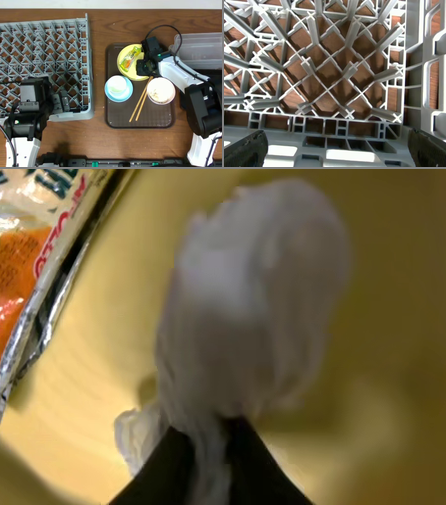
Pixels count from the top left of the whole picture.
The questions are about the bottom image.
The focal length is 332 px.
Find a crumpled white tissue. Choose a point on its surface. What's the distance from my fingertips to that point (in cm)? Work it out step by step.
Where the fingertips would meet: at (202, 441), depth ≈ 9.5 cm
Crumpled white tissue: at (252, 312), depth ≈ 8.5 cm
Ahead = object depth − fingertip depth = 8.5 − 9.5 = -1.0 cm
Right of the fingertips ≈ 1.3 cm
Down from the fingertips ≈ -3.7 cm
Total distance = √(ahead² + right² + down²) = √((-1.0)² + 1.3² + (-3.7)²) = 4.0 cm
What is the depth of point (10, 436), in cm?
11.6
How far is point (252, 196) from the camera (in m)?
0.083
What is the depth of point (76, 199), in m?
0.090
